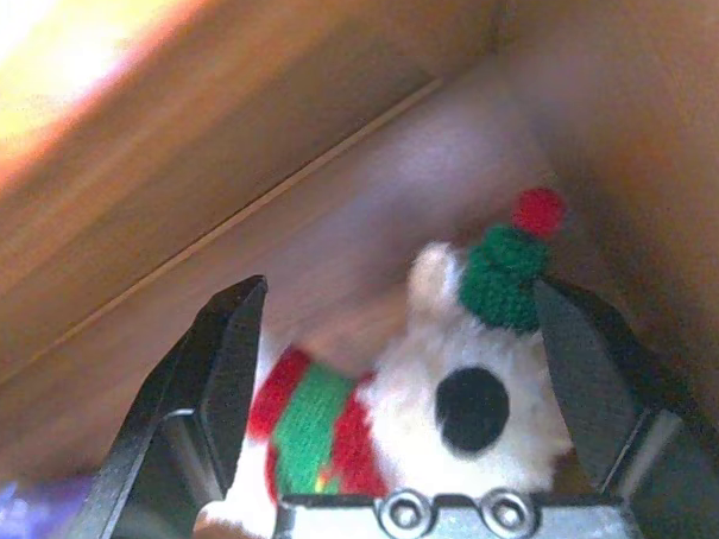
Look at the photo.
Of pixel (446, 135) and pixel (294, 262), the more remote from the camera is pixel (294, 262).
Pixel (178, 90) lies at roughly 9.3 centimeters from the camera.
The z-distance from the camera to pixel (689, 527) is 6.7 centimeters.
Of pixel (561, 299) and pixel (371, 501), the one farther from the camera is pixel (561, 299).
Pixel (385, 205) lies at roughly 18.9 centimeters from the camera.
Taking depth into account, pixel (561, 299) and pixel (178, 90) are 9.0 centimeters apart.
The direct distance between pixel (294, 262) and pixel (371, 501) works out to 14.9 centimeters.
